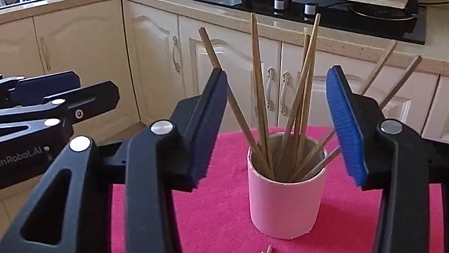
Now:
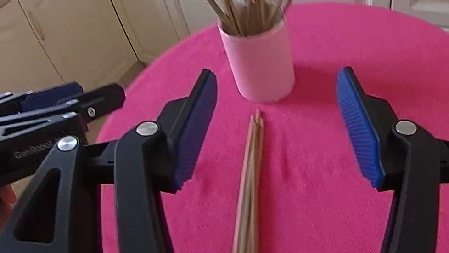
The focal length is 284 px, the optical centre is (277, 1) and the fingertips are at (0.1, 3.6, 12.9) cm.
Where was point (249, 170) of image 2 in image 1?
out of view
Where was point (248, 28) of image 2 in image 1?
[279, 165]
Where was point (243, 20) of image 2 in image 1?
[275, 155]
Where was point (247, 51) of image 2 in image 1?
[271, 189]
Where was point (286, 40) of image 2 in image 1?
[321, 186]
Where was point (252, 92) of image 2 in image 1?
[266, 226]
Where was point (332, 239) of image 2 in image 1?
out of view
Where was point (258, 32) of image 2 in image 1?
[290, 176]
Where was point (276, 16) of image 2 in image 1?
[314, 161]
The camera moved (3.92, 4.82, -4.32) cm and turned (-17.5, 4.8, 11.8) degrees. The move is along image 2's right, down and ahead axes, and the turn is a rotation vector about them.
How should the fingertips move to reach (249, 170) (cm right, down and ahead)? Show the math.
Match in image 1: out of view, so can't triangulate
Estimated depth ~ 25.5 cm
Right of the camera ~ -2.9 cm
Down from the camera ~ 17.4 cm
Offset = (right, down, depth) - fingertips = (-2.9, 17.4, 25.5) - (0.1, 3.6, 12.9) = (-3.0, 13.8, 12.6) cm
If I closed now, would that point be between the fingertips? no
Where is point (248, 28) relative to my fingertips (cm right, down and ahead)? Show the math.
Match in image 1: (279, 165)
Lens distortion: too large to triangulate
Estimated depth ~ 34.4 cm
Right of the camera = (x - centre x) * depth / focal length = (248 - 277) * 34.4 / 284 = -3.5 cm
Down from the camera = (y - centre y) * depth / focal length = (28 - 1) * 34.4 / 284 = 3.3 cm
Offset = (right, down, depth) - fingertips = (-3.5, 3.3, 34.4) - (0.1, 3.6, 12.9) = (-3.6, -0.3, 21.5) cm
If I closed now, would that point be between the fingertips? no
